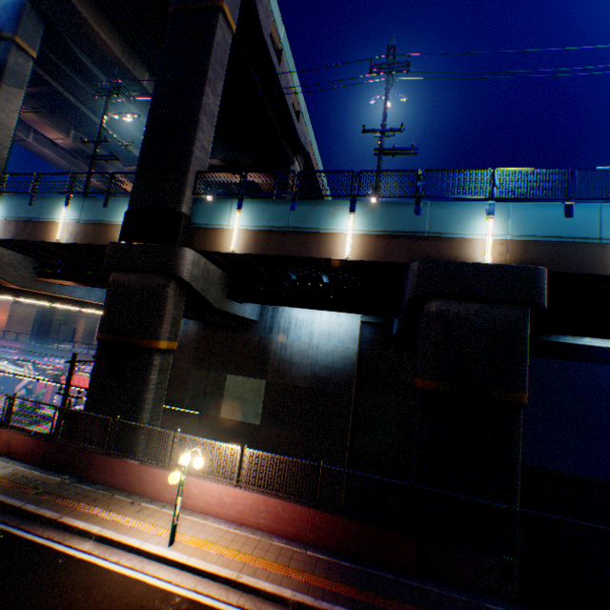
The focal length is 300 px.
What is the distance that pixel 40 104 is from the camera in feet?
91.9

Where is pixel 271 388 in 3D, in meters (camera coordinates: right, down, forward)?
(-2.35, 5.79, 21.19)

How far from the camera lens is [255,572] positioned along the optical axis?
7.55 m

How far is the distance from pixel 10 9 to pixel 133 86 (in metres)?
7.19

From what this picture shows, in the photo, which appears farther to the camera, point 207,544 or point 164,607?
point 207,544

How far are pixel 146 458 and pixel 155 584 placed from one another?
4004mm

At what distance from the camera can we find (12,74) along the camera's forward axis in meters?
18.6

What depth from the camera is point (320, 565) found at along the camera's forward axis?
26.5ft

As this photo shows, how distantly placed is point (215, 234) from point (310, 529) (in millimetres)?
11725

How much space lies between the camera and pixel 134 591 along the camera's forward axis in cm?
681

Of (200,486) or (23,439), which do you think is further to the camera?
(23,439)

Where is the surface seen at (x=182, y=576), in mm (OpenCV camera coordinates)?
(-2965, 6564, 7383)

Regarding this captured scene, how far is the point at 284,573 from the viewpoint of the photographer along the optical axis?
763cm

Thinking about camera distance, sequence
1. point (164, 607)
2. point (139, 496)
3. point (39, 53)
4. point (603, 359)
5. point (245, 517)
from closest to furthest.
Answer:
point (164, 607), point (245, 517), point (139, 496), point (39, 53), point (603, 359)

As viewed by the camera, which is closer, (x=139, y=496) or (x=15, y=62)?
(x=139, y=496)

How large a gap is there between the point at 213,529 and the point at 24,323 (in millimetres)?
60779

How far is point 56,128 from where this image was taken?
2955 centimetres

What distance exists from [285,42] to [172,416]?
2907cm

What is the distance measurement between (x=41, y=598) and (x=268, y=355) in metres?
15.7

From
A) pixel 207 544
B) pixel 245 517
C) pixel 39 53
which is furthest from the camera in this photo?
pixel 39 53

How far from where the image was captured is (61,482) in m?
10.4

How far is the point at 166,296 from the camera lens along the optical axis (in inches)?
520

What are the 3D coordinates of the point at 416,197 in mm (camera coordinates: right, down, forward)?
(4464, -4274, 12156)
